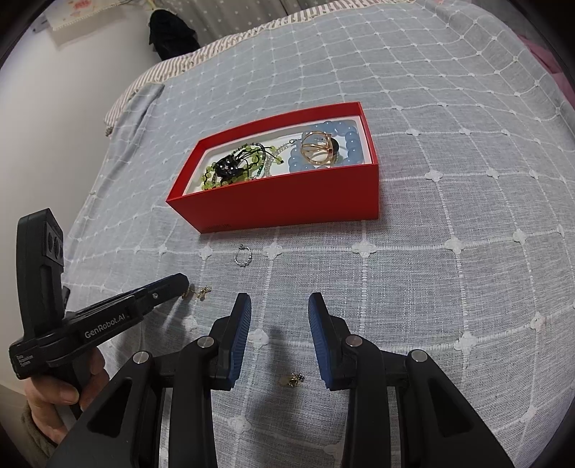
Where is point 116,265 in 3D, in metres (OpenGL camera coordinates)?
(-0.258, -0.036, -0.277)

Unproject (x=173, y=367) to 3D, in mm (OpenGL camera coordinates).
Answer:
(-40, -47, -66)

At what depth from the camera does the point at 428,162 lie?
0.165 metres

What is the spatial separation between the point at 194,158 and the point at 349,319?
216 mm

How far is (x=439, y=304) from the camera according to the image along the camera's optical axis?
0.362ft

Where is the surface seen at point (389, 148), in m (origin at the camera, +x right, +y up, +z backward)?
(0.112, 0.097, -0.193)

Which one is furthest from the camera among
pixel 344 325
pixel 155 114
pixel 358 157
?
pixel 155 114

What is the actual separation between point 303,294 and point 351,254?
0.147 feet

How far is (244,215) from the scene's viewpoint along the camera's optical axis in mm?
185

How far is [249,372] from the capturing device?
5.39 inches

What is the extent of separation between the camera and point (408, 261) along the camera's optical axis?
0.133m

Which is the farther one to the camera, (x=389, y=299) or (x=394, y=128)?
(x=394, y=128)

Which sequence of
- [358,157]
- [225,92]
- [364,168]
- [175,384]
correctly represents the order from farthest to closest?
[225,92] > [358,157] > [364,168] > [175,384]

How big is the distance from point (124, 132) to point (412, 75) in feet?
3.120

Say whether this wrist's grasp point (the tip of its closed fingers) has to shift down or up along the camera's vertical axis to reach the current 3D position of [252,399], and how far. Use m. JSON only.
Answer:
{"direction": "down", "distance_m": 0.073}

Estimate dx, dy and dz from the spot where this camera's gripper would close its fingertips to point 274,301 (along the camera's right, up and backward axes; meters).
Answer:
(-0.006, -0.007, -0.030)

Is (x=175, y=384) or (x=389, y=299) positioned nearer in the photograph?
(x=175, y=384)

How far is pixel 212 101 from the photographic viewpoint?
51.2cm

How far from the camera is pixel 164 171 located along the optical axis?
366 millimetres

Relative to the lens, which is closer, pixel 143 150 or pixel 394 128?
pixel 394 128

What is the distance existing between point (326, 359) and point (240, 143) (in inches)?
8.32

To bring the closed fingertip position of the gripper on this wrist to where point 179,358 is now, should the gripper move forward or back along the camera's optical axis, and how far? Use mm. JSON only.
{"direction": "back", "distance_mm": 63}

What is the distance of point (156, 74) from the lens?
64.1 centimetres

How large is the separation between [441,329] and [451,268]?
1.68 inches

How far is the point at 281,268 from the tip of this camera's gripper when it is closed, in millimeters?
45

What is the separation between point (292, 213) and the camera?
17.3cm

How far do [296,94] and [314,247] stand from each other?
32.9 cm
